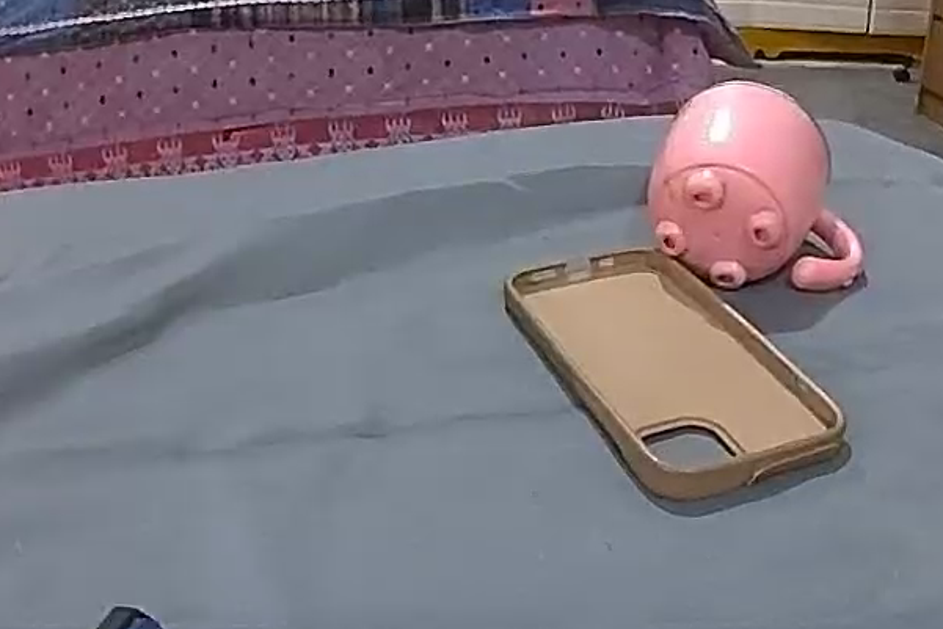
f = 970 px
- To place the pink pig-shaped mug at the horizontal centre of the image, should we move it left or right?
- Left
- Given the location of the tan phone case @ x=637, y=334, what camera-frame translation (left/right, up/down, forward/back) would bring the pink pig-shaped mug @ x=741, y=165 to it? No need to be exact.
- 0.04 m to the left, 0.07 m down, 0.02 m back
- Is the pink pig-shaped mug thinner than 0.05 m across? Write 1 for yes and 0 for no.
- 0
